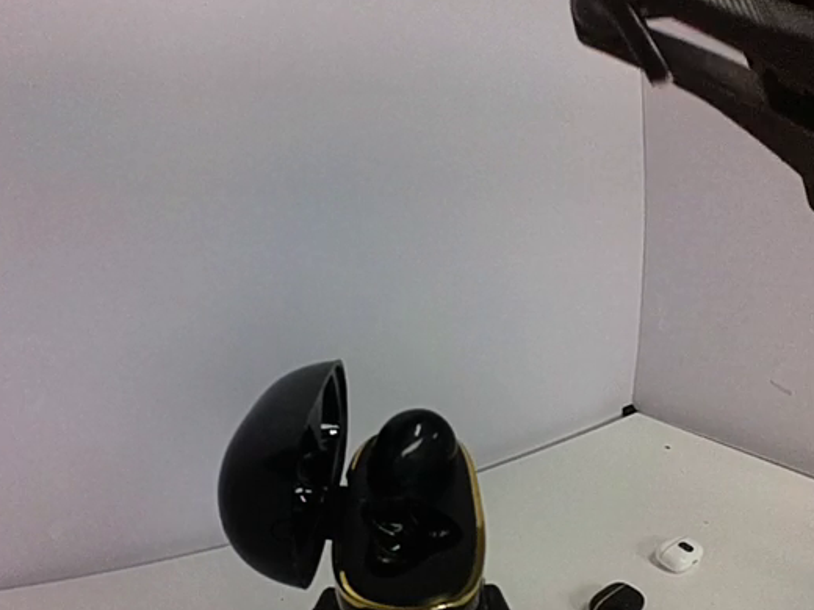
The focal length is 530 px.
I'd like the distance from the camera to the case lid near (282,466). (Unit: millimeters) Looks like 85 mm.
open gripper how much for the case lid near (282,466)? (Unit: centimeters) Looks like 2.1 cm.
